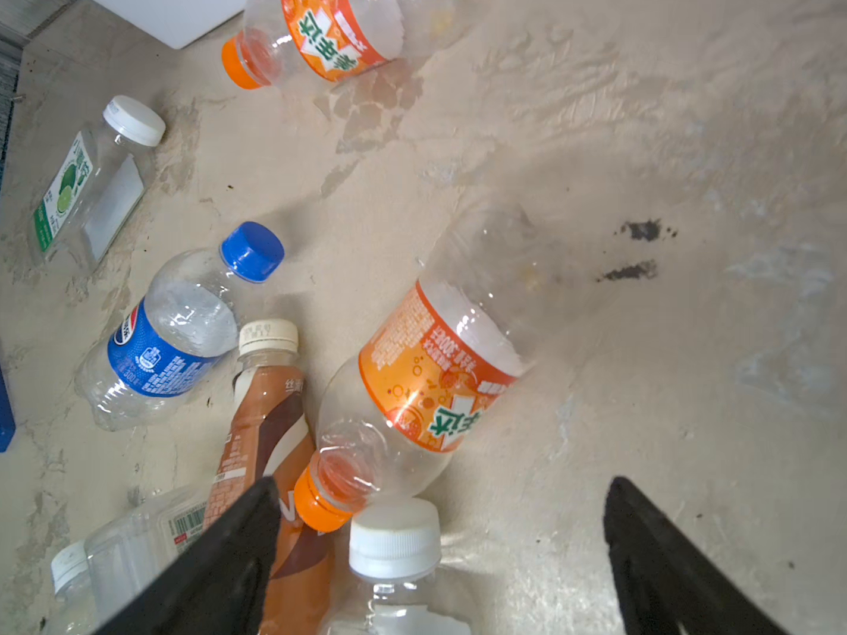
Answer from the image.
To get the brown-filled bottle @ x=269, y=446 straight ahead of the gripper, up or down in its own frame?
It's down in the gripper's frame.
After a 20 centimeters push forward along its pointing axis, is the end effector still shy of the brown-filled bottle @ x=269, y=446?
nope
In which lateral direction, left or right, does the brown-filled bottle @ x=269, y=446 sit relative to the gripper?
For the brown-filled bottle @ x=269, y=446, it's left.
